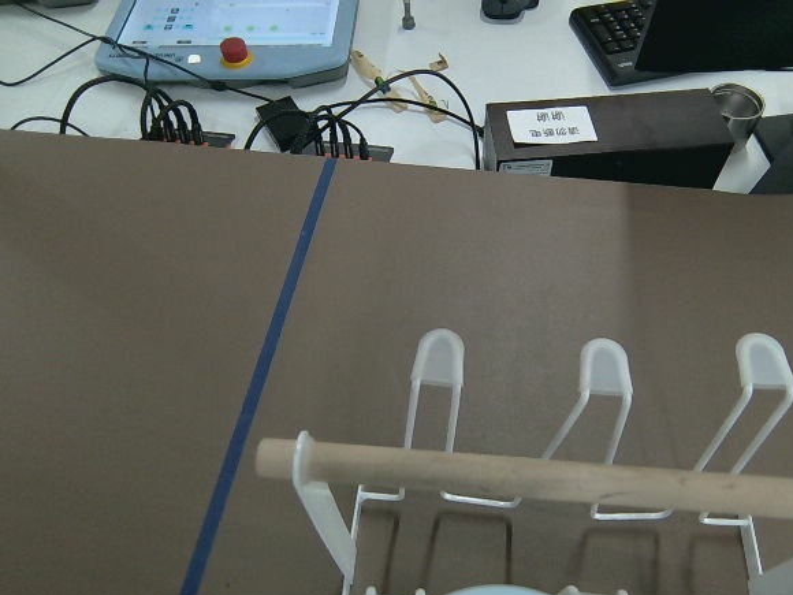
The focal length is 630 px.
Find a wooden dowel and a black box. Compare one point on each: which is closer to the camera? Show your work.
Wooden dowel: pixel (481, 475), depth: about 21.2 cm
Black box: pixel (666, 137), depth: about 59.7 cm
Compare the depths: 21.2 < 59.7
Closer to the camera: wooden dowel
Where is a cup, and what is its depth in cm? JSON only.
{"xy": [740, 103], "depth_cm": 64.0}
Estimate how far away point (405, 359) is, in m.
0.43
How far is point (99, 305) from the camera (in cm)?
45.8
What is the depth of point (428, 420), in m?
0.41
